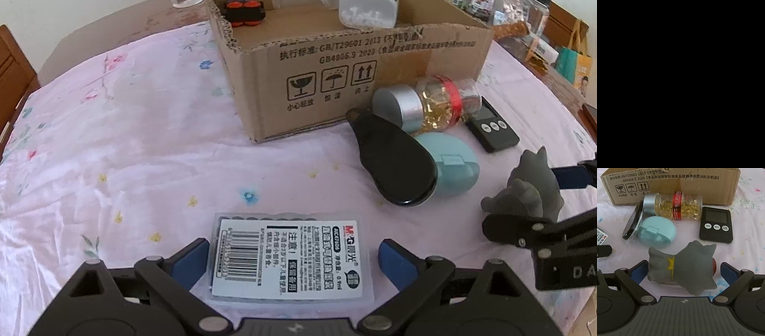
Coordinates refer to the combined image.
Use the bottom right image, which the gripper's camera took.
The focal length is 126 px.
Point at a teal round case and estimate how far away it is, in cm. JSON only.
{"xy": [657, 232], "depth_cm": 16.8}
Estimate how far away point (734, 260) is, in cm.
16.5
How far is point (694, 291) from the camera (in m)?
0.113
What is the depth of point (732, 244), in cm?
18.1
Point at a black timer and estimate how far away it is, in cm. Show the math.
Pixel: (715, 223)
Endpoints: (700, 223), (732, 226)
Apparent size = √((732 - 700)² + (226 - 223)²) = 32 px
Physical size ≈ 5.1 cm
Distance from the camera = focal length × physical size / apparent size = 126 × 5.1 / 32 = 20.1 cm
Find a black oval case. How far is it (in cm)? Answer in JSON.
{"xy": [633, 222], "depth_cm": 16.8}
